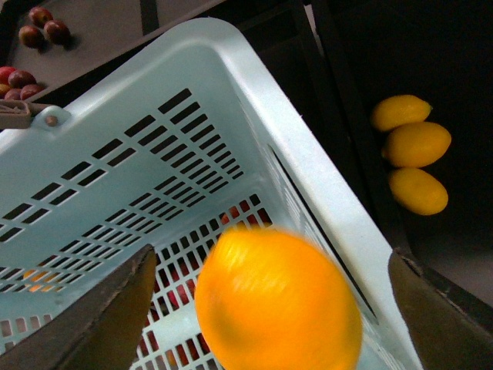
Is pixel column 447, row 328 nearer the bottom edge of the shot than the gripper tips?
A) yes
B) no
A
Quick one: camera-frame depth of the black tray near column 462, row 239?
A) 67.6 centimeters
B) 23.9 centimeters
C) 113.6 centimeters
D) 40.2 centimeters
D
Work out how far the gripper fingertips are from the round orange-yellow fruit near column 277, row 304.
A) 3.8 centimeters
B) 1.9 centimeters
A
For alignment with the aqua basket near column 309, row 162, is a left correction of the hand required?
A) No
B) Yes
A
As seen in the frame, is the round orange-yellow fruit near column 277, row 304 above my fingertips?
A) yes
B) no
B
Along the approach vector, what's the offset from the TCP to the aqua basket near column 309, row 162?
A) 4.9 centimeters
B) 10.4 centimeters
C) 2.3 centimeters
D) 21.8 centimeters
A
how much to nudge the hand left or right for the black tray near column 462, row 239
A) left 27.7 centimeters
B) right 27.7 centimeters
B
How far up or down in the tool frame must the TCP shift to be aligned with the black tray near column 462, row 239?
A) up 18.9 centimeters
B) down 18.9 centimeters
B
